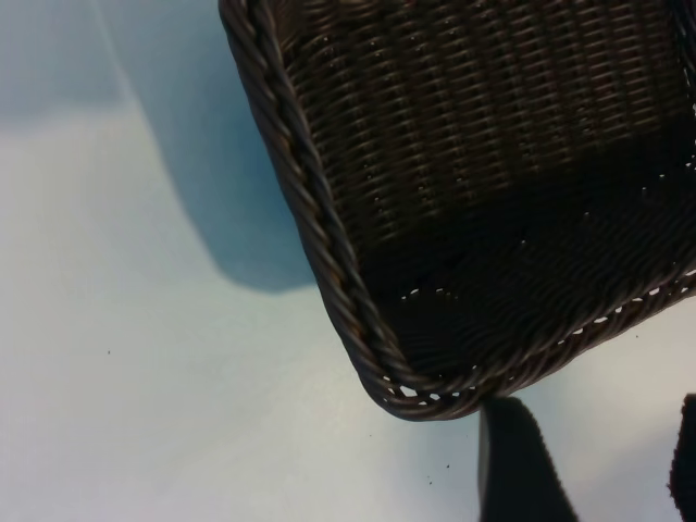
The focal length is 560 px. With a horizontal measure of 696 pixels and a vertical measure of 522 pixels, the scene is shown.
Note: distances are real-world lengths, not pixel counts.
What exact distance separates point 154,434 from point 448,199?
13.6cm

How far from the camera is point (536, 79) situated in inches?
8.85

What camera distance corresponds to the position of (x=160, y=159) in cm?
18.3

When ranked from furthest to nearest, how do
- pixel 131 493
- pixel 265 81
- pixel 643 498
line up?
pixel 643 498 > pixel 131 493 > pixel 265 81

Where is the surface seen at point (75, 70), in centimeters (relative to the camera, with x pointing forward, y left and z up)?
(17.1, 8.4, 5.3)

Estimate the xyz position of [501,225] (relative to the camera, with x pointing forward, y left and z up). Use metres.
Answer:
(0.227, -0.059, 0.008)

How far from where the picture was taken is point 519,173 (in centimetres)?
22.8

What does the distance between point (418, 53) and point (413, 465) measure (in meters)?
0.166

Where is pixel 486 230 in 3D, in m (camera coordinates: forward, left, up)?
(0.225, -0.053, 0.007)

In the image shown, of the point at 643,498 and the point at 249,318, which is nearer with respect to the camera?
the point at 249,318

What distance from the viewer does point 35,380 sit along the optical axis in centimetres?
17.9

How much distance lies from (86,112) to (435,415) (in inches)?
5.49

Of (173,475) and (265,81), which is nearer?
(265,81)

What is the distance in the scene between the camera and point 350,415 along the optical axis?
224mm

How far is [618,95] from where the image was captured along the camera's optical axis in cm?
24.0

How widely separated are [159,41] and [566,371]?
21.2 cm

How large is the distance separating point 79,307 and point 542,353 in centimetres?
14.7

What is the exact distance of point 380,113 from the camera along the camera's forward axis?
0.668 ft

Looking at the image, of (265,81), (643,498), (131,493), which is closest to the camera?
(265,81)

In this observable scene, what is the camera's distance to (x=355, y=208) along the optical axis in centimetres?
20.5

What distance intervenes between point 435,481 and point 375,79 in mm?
169

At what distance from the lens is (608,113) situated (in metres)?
0.239

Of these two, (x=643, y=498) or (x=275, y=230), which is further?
(x=643, y=498)
